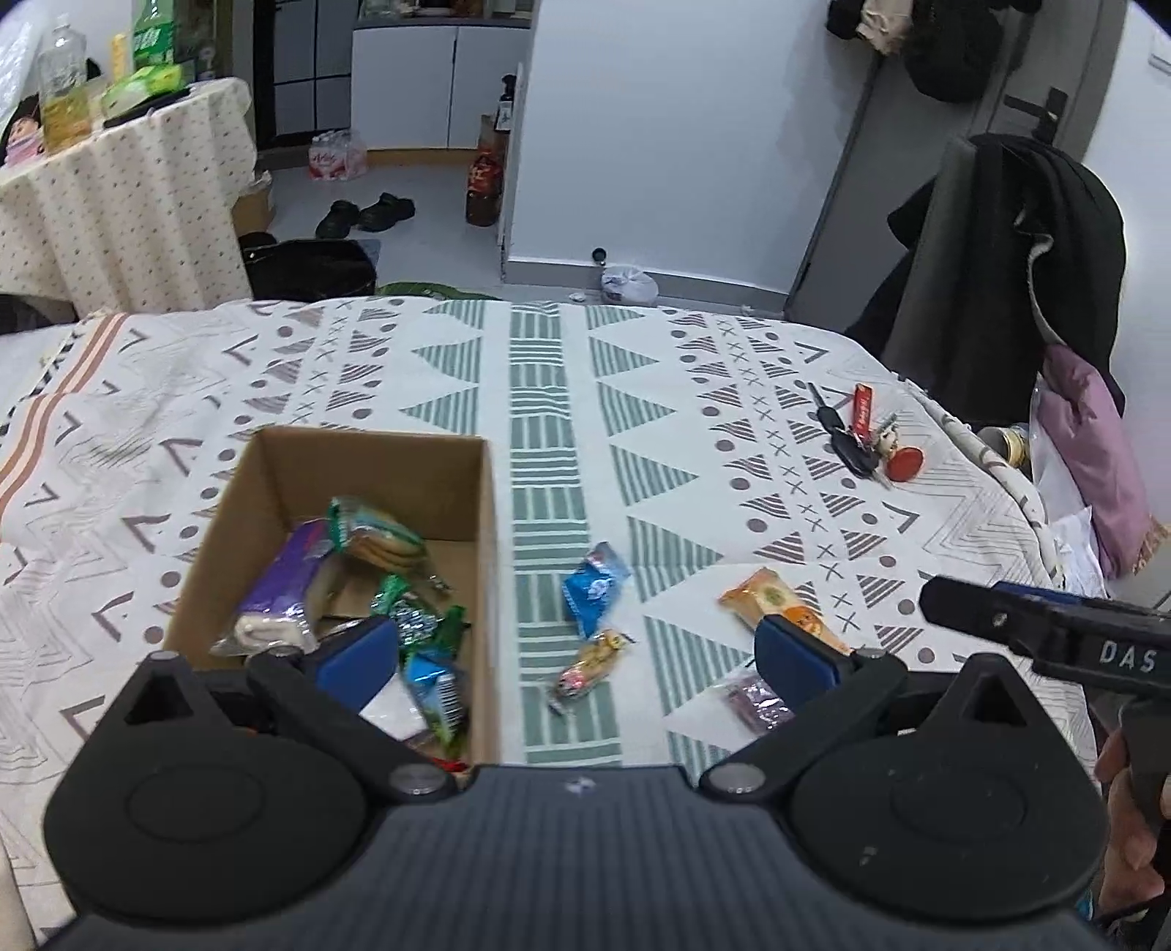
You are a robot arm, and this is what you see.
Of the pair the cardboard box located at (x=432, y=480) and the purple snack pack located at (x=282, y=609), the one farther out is the cardboard box.
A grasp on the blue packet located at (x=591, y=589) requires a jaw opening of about 1.3 in.
